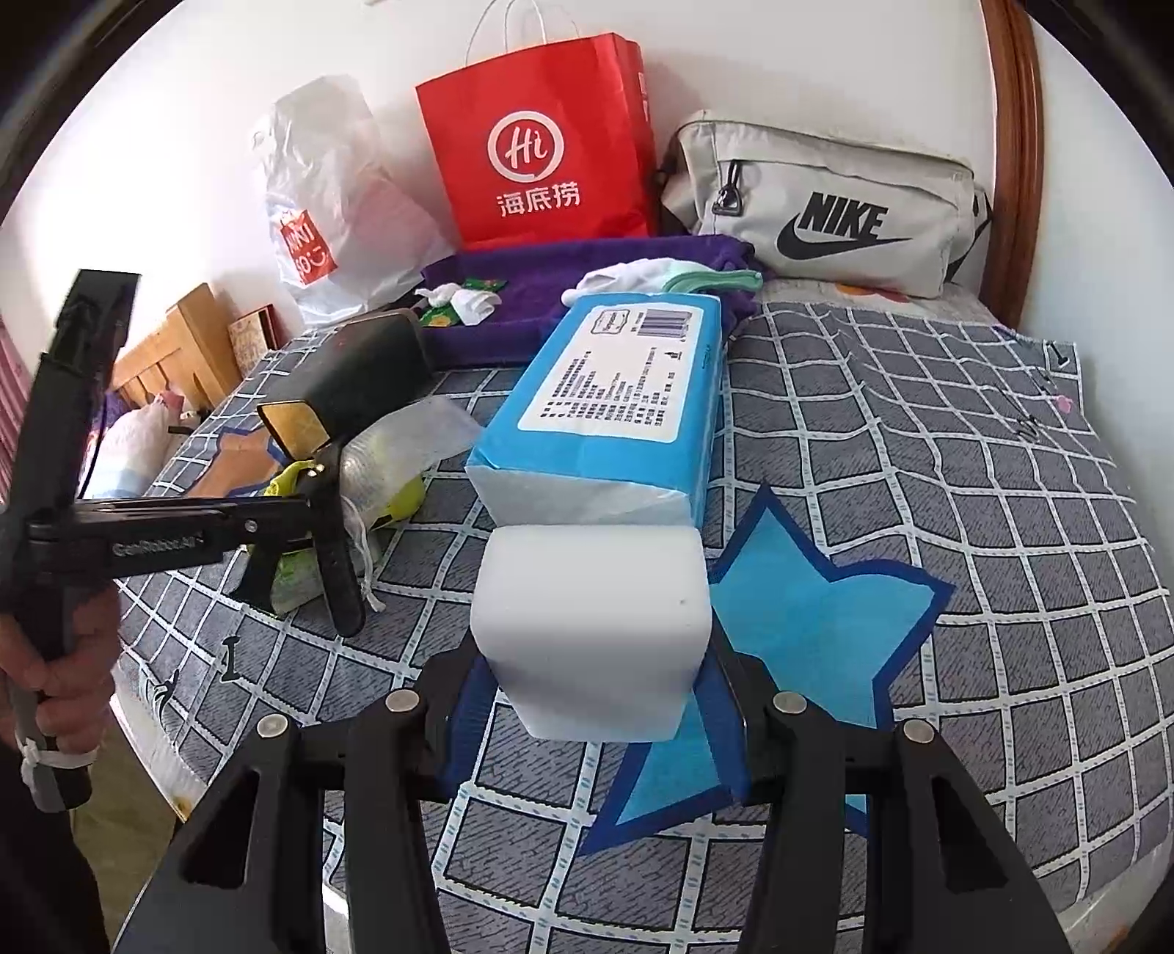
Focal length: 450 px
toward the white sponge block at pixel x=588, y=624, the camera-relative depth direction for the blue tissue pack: closer
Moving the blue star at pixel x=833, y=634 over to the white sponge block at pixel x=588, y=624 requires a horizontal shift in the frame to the left.
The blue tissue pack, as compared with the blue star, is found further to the left in the image.
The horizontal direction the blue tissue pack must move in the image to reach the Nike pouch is right.
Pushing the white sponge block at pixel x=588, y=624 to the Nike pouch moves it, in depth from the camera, farther
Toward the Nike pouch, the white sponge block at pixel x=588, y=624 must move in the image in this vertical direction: up.
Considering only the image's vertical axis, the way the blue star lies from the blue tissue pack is down.
